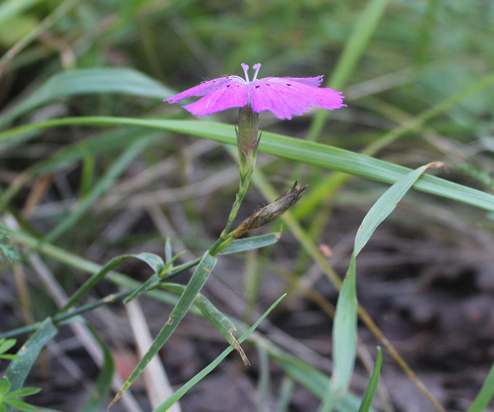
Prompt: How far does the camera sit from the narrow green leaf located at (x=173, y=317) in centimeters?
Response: 10.9 centimetres

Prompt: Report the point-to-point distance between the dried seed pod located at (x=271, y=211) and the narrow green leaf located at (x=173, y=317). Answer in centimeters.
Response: 2.6 centimetres

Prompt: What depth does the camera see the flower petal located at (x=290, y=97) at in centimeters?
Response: 10.2 centimetres

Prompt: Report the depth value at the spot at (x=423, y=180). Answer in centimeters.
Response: 12.4 centimetres

